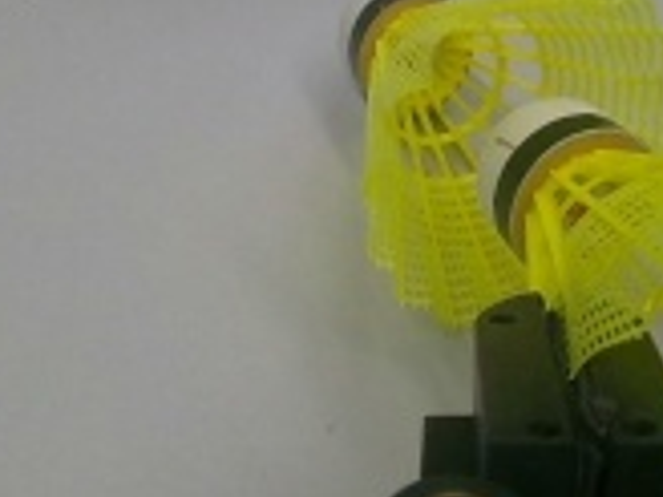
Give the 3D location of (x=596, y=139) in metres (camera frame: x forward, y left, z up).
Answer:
(0.124, -0.038, 0.016)

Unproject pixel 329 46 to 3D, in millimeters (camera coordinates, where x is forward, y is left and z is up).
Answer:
(219, -1, 49)

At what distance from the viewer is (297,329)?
0.545 ft

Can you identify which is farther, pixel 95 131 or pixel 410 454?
pixel 95 131

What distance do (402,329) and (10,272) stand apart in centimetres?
7.5

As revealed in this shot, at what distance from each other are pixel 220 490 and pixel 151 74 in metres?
0.106

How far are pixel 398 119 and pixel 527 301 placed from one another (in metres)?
0.077

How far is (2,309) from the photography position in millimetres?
171

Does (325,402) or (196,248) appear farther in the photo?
(196,248)

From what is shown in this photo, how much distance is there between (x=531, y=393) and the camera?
8.2 centimetres

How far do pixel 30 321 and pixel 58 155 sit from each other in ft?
0.140

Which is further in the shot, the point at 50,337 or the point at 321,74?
the point at 321,74

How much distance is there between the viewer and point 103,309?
17.1cm

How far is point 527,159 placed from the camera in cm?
12.9

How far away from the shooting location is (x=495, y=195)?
13.4 centimetres

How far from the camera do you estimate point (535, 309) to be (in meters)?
0.102

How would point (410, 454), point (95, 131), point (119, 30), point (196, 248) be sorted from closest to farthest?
point (410, 454), point (196, 248), point (95, 131), point (119, 30)

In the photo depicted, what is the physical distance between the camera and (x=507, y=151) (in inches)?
5.29

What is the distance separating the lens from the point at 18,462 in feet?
0.495

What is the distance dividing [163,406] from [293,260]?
3.9cm

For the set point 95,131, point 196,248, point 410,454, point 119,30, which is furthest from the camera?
point 119,30

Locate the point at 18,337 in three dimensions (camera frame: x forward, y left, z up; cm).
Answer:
(16.7, 5.5, -1.6)
